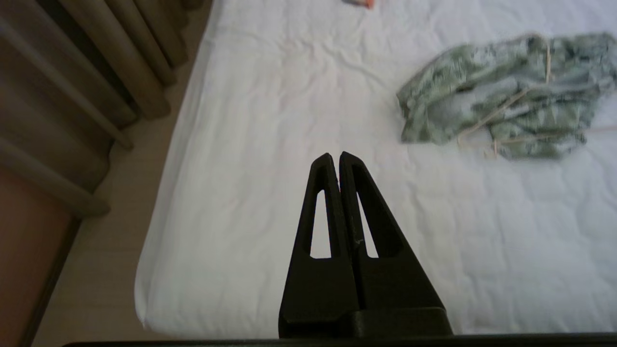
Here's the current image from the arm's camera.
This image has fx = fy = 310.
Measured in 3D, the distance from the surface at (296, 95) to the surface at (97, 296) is 1.042 meters.
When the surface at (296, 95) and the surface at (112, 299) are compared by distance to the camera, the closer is the surface at (296, 95).
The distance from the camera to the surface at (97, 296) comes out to 1.104 meters.
